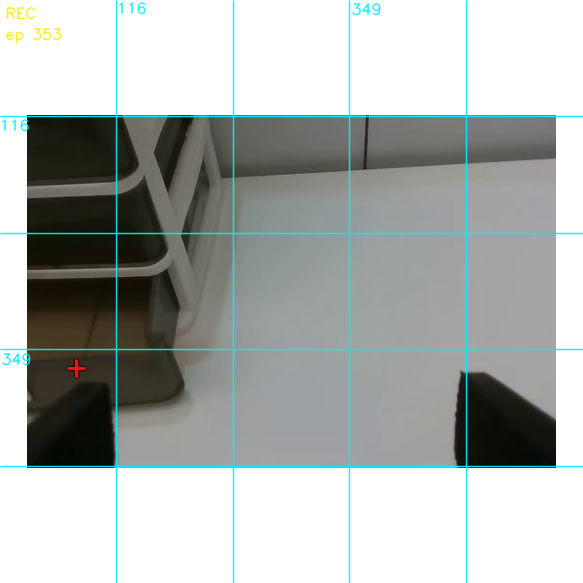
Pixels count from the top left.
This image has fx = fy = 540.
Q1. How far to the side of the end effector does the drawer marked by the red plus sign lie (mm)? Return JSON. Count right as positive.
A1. {"right_mm": -152}

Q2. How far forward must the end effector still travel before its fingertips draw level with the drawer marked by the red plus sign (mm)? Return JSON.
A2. {"answer_mm": 271}

